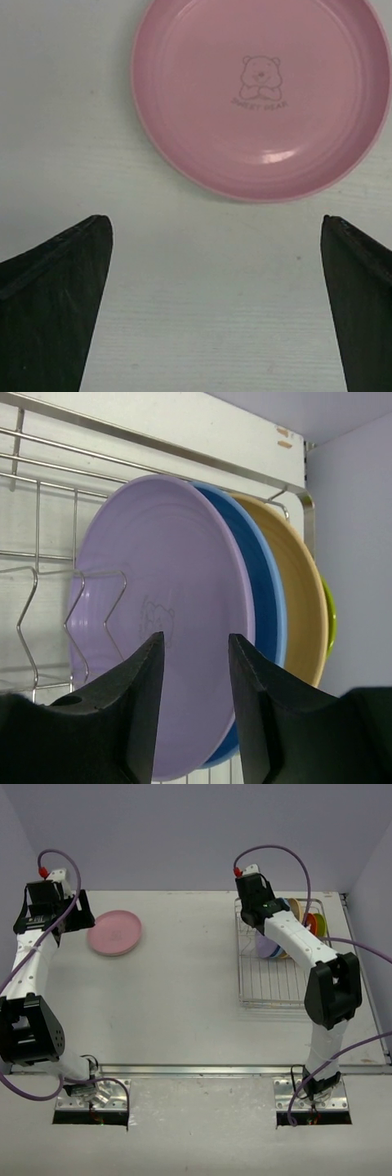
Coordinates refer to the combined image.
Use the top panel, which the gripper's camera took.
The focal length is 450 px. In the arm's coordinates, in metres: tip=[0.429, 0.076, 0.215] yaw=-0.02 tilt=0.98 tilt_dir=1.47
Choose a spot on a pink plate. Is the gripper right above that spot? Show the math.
Pink plate: at (262, 72)
Going straight down, the gripper lands at: (192, 221)
Error right in the picture ≈ 0.055 m
Error up in the picture ≈ 0.119 m
Picture right, in the arm's axes = (cos(yaw), sin(yaw)) = (cos(-0.02), sin(-0.02)) = (1.000, -0.020)
Picture up, in the arm's axes = (-sin(yaw), cos(yaw)) = (0.020, 1.000)
Move = error right × picture right + error up × picture up = 0.055 × (1.000, -0.020) + 0.119 × (0.020, 1.000) = (0.057, 0.118) m
New position = tip + move = (0.429, 0.076) + (0.057, 0.118) = (0.486, 0.194) m
Distance to move = √(0.057² + 0.118²) = 0.131 m
Lined up (within 0.02 m)? 0.131 ≥ 0.02, so no
